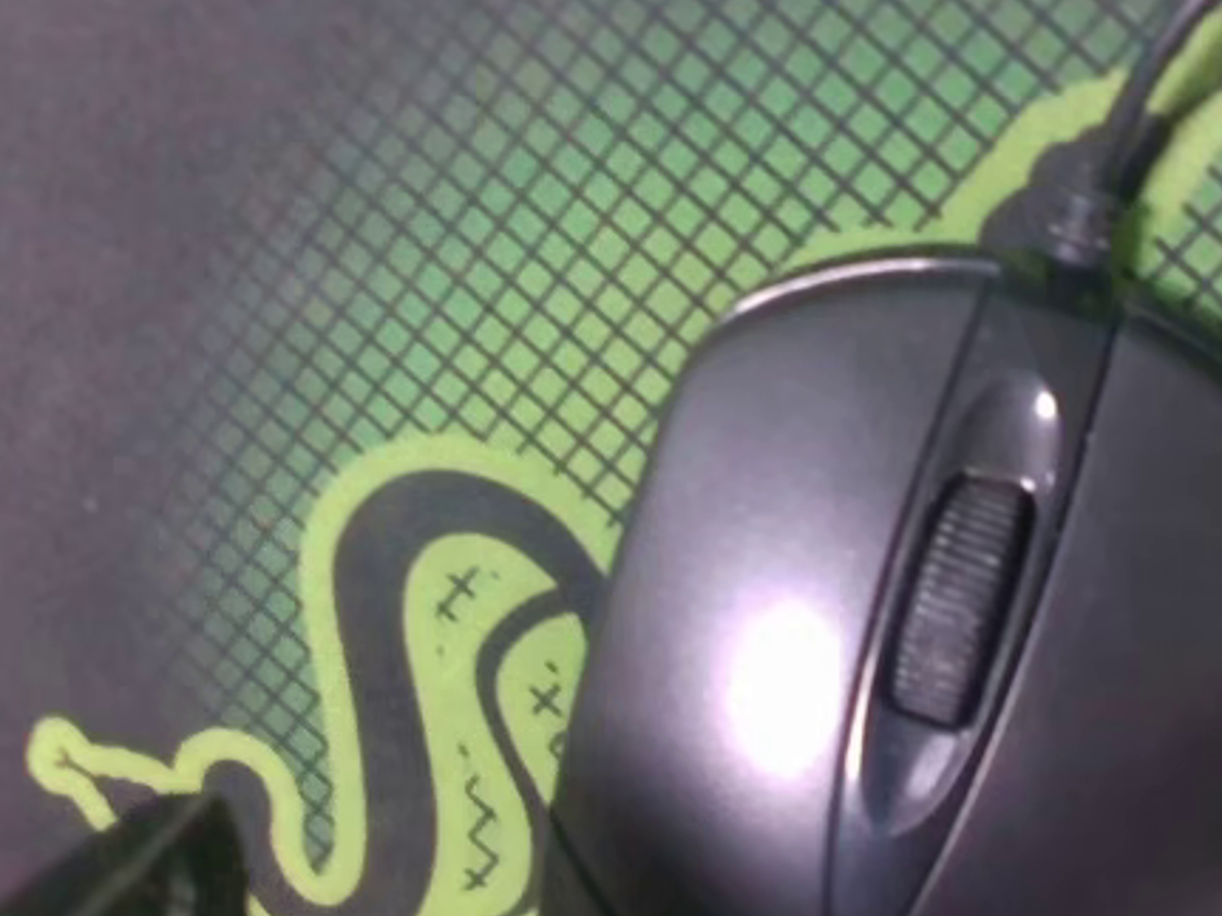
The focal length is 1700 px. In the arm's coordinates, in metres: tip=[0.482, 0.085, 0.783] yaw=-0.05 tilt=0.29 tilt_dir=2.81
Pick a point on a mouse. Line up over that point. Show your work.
Mouse: pixel (951, 701)
Spot straight below the gripper: (931, 790)
Gap right in the picture ≈ 0.001 m
Gap up in the picture ≈ 0.005 m
Picture right, in the arm's axes = (cos(yaw), sin(yaw)) = (cos(-0.05), sin(-0.05)) = (0.999, -0.050)
Picture up, in the arm's axes = (-sin(yaw), cos(yaw)) = (0.050, 0.999)
Move = gap right · picture right + gap up · picture up = 0.001 · (0.999, -0.050) + 0.005 · (0.050, 0.999) = (0.001, 0.005) m
New position = tip + move = (0.482, 0.085) + (0.001, 0.005) = (0.483, 0.090) m
Length of the move = √(0.001² + 0.005²) = 0.005 m
Already lined up (within 0.02 m)? 0.005 < 0.02, so yes
